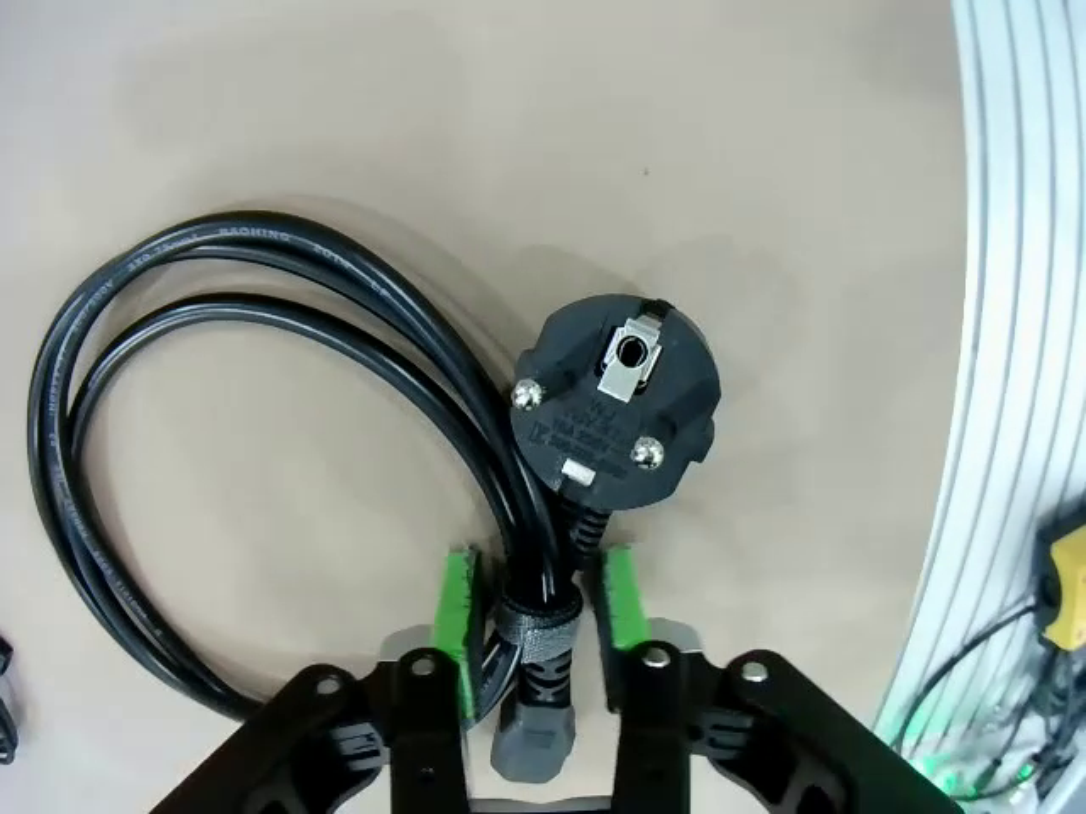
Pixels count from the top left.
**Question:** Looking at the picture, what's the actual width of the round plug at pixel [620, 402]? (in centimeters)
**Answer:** Approximately 3.5cm.

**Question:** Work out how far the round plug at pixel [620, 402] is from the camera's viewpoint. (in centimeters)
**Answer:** Approximately 10.2cm.

